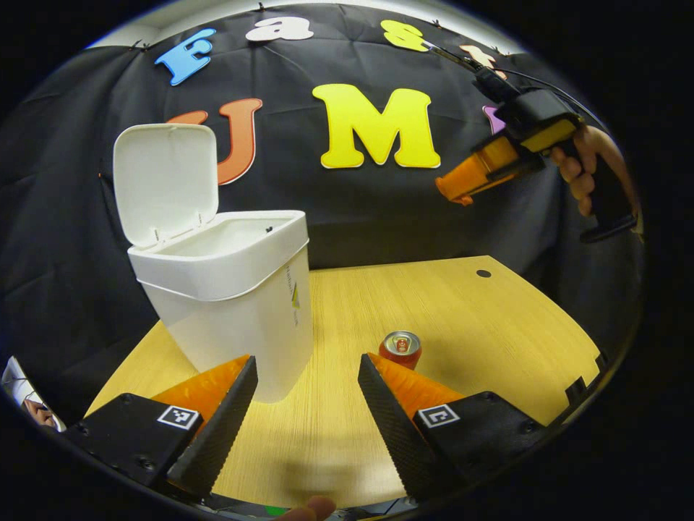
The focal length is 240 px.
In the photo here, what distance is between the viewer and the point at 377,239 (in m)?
0.670

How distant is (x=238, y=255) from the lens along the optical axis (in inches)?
6.85

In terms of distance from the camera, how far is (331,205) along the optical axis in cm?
58.9

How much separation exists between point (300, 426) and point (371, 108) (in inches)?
30.83

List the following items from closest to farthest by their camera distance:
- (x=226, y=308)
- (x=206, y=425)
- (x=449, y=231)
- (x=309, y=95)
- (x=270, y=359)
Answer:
(x=206, y=425), (x=226, y=308), (x=270, y=359), (x=309, y=95), (x=449, y=231)

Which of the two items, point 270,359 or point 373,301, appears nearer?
point 270,359

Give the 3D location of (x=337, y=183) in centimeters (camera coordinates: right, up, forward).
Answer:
(-1.8, 22.5, 56.7)

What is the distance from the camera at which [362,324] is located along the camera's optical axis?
47.7cm

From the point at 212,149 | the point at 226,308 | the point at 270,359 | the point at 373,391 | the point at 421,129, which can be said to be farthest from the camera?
the point at 421,129

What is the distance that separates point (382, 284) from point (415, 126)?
51.7 centimetres

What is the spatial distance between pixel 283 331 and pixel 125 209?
0.260m

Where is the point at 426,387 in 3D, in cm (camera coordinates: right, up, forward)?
(4.4, -7.2, 9.7)

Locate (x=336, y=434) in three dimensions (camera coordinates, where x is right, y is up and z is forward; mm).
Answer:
(-2, -273, 235)

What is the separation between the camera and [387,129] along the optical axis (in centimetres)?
52.2

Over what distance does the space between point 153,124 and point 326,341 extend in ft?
1.657

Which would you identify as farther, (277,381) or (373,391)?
(277,381)

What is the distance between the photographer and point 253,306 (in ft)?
0.658

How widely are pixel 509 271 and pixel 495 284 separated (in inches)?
5.82

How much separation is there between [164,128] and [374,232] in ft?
1.885

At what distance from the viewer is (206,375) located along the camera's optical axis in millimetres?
95

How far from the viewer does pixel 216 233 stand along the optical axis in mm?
327

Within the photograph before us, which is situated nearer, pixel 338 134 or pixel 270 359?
pixel 270 359

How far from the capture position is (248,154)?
49.6cm
